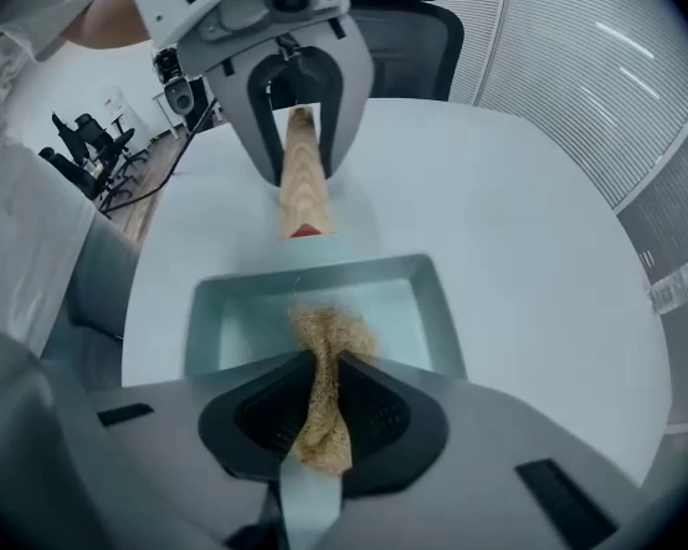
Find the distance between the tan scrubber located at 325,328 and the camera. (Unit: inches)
about 4.4 inches
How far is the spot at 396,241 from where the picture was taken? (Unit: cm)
about 15.9 centimetres
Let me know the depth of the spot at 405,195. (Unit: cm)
about 18.3 centimetres
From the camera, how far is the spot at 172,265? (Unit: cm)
about 14.7 centimetres
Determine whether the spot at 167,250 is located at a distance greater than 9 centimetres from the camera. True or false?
true
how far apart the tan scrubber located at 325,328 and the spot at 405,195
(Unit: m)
about 0.154 metres
